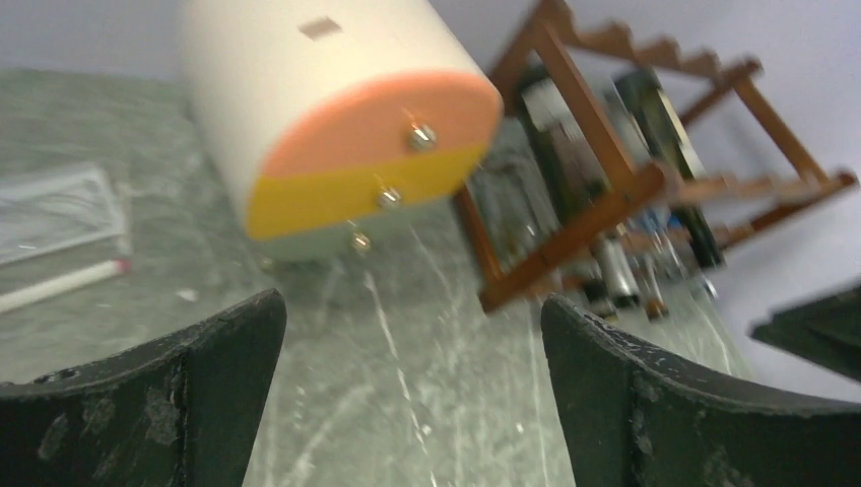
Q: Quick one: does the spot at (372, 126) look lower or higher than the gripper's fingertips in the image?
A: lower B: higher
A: B
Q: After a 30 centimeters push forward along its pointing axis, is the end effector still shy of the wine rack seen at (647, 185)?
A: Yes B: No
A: B
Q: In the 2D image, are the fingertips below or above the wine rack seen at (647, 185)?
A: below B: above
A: A
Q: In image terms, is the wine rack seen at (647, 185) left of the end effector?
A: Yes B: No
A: B
